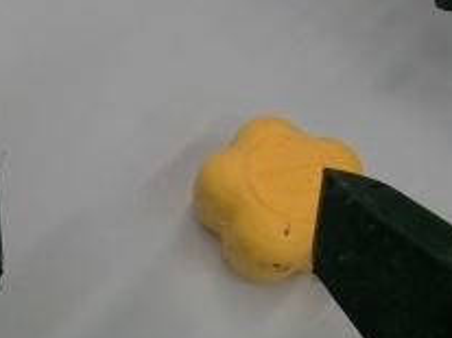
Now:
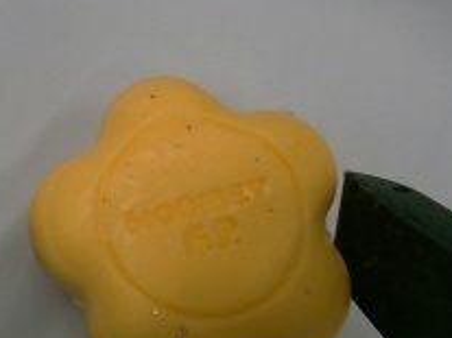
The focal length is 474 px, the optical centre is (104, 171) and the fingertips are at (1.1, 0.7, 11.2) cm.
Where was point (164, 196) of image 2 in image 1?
[276, 167]
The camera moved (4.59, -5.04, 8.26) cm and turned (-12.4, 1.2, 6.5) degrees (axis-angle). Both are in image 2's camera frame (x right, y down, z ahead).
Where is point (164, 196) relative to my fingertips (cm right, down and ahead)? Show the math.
In image 1: (276, 167)
Lens distortion: small
Without the rotation = (276, 167) rotated by (12.4, -1.2, -6.5) degrees = (262, 44)
Parallax in y = 44 - 196 = -152 px
Pixels from centre = 44 - 171 = -127 px
Depth = (focal length * move down - pixels from centre * move ahead) / parallax = (474 * (-5.04) - (-127) * 8.26) / (-152) = (-2388.96 - (-1049.02)) / (-152) = -1339.94 / (-152) = 8.8 cm
Right of the camera = (x - centre x) * depth / focal length = (164 - 104) * 8.8 / 474 = 1.1 cm
Down from the camera = (y - centre y) * depth / focal length = (196 - 171) * 8.8 / 474 = 0.5 cm
From the fingertips = (right, down, depth) - fingertips = (1.1, 0.5, 8.8) - (1.1, 0.7, 11.2) = (0.0, -0.2, -2.4) cm
Between the fingers? yes
